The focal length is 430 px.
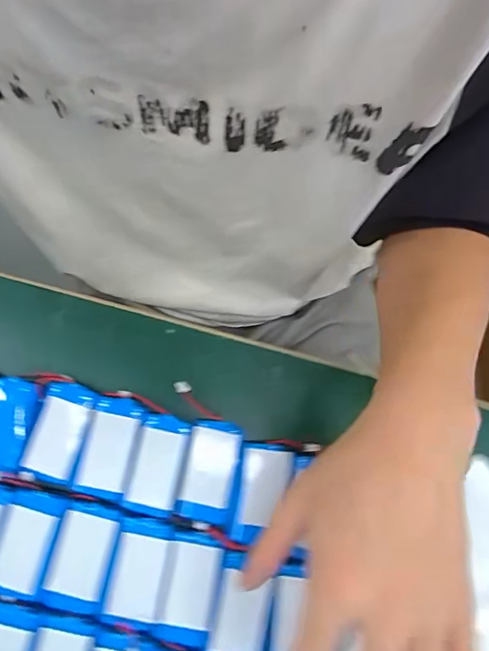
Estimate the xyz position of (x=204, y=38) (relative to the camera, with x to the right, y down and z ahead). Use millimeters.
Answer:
(-19, -129, 194)

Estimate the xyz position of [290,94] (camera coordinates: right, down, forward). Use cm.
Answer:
(2.2, -11.6, 22.1)

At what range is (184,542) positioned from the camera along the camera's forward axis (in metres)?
0.29

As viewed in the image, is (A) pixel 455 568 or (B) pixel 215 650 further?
(B) pixel 215 650

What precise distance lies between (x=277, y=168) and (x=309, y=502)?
19.9cm

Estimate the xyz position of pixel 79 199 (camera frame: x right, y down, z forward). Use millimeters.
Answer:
(-132, -101, 332)

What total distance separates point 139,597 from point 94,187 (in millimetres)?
292

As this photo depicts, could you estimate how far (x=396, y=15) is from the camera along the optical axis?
18.9 centimetres

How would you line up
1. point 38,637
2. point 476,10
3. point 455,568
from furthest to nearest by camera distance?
point 38,637, point 455,568, point 476,10

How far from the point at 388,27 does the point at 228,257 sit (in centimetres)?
21.6

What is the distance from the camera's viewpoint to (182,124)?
249mm

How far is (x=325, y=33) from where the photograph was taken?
19.5cm

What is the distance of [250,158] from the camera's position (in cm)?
26.9

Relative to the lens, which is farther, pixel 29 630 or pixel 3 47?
pixel 29 630

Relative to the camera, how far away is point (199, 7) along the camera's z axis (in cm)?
18.0

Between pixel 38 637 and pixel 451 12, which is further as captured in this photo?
pixel 38 637

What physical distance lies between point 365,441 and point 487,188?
174 millimetres

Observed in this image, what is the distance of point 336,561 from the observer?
211 millimetres

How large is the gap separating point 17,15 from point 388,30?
0.559 ft

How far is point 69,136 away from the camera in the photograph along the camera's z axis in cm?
27.2

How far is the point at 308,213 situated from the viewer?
12.07 inches

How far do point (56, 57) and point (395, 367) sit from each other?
0.25 metres

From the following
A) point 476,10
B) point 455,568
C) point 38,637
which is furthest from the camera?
point 38,637
